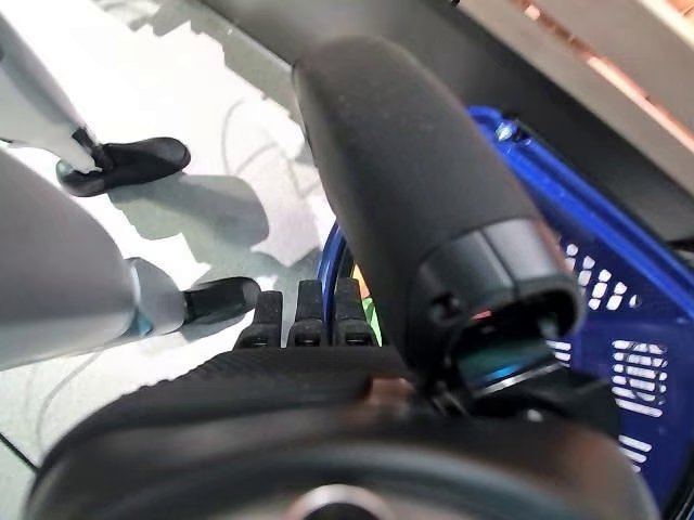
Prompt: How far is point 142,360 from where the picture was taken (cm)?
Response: about 53.5 cm

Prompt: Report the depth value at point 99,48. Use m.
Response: about 0.570 m

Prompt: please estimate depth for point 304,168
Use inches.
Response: about 24.8 in

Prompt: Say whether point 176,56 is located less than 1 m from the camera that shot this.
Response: yes

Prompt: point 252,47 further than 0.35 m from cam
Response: yes

